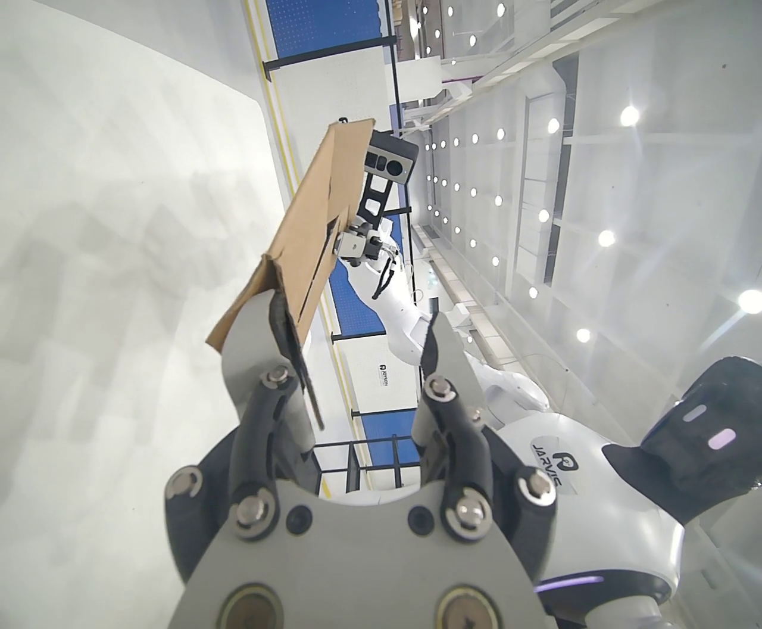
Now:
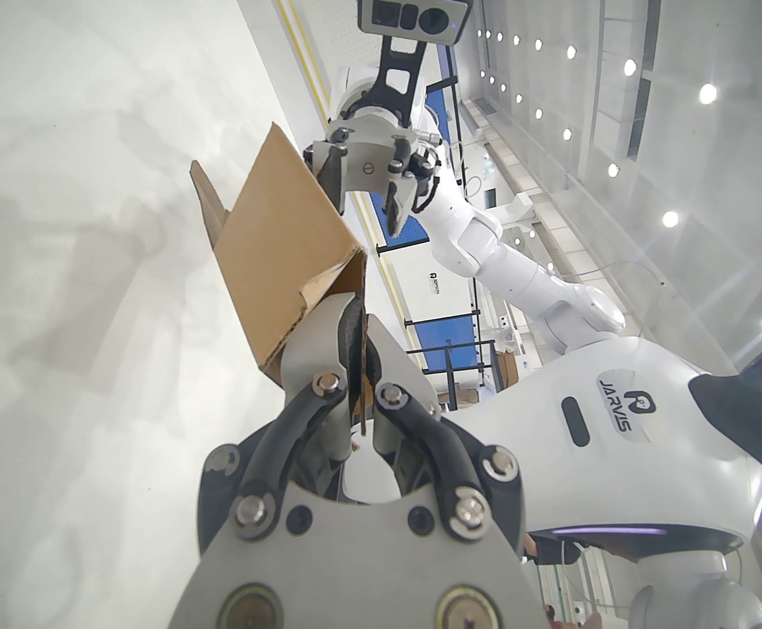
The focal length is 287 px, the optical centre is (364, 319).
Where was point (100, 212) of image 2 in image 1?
[157, 251]
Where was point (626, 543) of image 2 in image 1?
[572, 598]
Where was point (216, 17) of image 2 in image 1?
[252, 135]
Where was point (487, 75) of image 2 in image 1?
[433, 209]
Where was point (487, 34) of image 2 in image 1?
[434, 180]
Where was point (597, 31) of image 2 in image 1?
[519, 188]
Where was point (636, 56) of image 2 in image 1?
[549, 208]
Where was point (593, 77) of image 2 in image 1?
[514, 221]
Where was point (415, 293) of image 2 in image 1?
[364, 384]
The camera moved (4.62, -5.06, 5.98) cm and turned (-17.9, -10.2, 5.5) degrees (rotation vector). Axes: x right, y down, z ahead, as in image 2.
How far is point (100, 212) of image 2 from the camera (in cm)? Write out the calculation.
Same point in image 1: (157, 251)
Lens distortion: too large to triangulate
Depth by eye ≈ 21.5 cm
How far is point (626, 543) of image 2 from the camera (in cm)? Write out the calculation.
Same point in image 1: (572, 598)
Lens distortion: too large to triangulate
Depth by eye ≈ 31.9 cm
